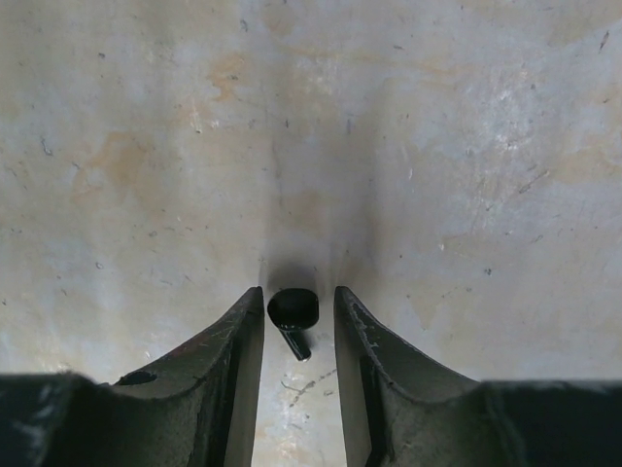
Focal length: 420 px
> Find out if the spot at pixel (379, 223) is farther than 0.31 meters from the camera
no
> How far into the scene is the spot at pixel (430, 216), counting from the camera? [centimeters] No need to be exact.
~14 centimeters
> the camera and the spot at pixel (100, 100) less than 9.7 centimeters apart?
no
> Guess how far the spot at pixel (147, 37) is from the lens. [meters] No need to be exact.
~0.13 meters
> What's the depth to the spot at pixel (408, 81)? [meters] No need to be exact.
~0.12 meters
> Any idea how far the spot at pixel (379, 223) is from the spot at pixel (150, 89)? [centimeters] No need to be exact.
~9 centimeters
